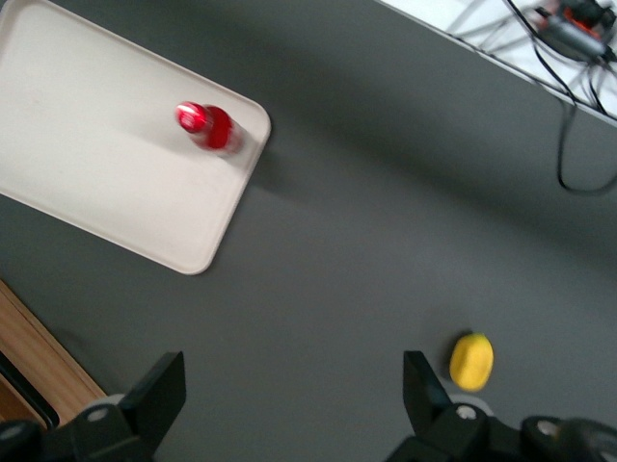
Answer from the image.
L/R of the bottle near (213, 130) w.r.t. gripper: left
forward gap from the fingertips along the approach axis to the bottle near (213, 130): 0.266 m
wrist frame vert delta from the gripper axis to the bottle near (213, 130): up by 0.130 m
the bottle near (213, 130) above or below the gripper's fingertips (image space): above
